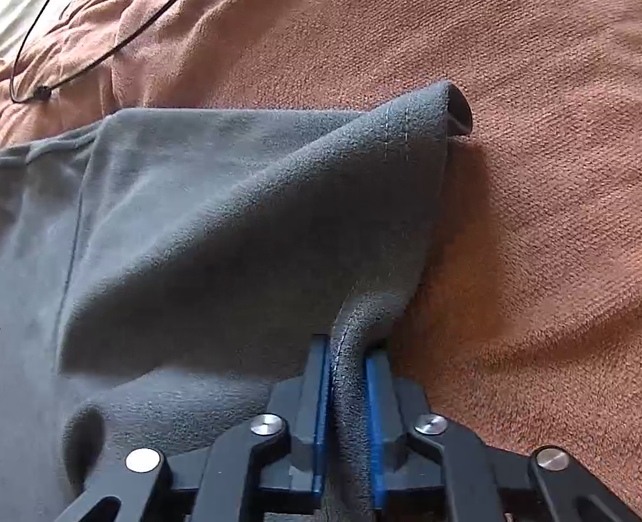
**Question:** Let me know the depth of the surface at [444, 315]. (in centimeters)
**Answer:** 12.2 centimeters

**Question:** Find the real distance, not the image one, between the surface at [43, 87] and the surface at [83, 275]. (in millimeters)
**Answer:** 196 millimeters

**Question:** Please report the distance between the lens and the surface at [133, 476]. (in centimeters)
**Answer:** 6.5 centimeters

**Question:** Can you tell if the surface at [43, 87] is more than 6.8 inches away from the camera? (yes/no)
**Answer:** yes

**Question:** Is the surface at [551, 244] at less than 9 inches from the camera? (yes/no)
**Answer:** yes

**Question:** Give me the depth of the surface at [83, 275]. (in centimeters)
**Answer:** 18.0 centimeters

